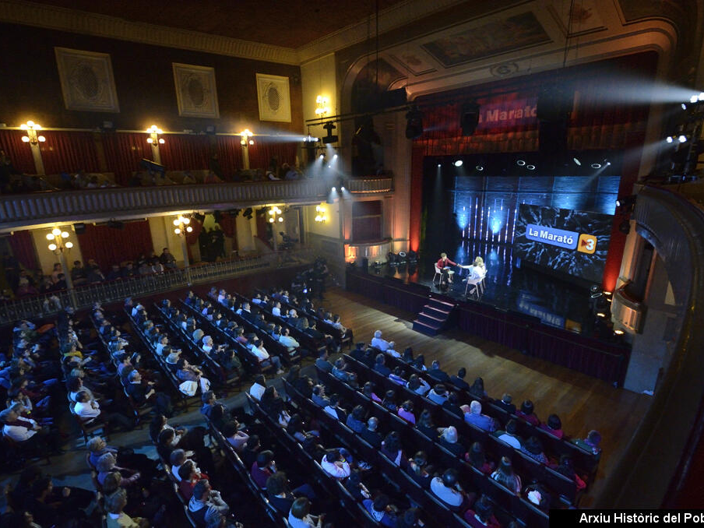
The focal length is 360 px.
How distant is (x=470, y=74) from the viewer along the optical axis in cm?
1334

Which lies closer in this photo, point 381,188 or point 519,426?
point 519,426

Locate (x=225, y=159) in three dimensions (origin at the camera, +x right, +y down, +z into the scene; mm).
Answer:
(-5603, -4635, 15907)

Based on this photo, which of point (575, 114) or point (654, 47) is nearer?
point (654, 47)

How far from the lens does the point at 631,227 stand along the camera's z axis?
9.96 m

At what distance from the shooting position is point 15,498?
467cm

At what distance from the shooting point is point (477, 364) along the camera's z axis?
31.8 ft

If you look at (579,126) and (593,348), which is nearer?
(593,348)

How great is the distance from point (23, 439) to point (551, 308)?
12551 mm

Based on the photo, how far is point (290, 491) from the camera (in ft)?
15.7

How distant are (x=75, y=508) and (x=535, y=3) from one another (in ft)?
46.8

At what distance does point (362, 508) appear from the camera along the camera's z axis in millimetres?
4574

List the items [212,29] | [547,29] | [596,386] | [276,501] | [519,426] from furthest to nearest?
[212,29] → [547,29] → [596,386] → [519,426] → [276,501]

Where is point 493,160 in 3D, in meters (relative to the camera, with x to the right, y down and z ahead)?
(5.50, -4.05, 14.21)

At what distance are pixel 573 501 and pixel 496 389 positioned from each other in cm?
347

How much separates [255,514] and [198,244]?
13989 mm

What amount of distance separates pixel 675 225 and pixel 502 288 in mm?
8676

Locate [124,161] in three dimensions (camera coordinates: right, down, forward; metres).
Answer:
(-8.80, -3.95, 13.80)

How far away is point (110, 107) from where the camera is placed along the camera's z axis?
13.0 metres

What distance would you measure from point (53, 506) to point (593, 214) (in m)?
14.9

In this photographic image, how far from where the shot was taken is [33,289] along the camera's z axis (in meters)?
11.4

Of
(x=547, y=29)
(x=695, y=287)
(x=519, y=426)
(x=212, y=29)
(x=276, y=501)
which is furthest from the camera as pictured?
(x=212, y=29)

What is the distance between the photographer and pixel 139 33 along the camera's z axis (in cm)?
1301
